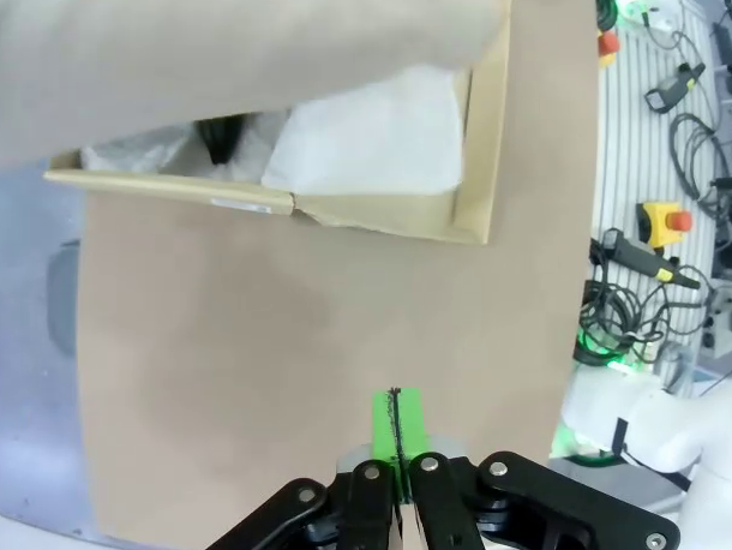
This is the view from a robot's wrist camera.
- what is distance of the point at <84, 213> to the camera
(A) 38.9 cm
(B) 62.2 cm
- A
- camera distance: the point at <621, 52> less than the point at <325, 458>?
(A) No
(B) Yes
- A
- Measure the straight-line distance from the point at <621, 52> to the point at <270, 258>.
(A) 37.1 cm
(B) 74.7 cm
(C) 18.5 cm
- B
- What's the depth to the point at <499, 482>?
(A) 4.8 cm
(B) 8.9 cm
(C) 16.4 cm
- B
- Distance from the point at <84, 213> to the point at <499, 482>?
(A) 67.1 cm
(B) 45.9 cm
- B
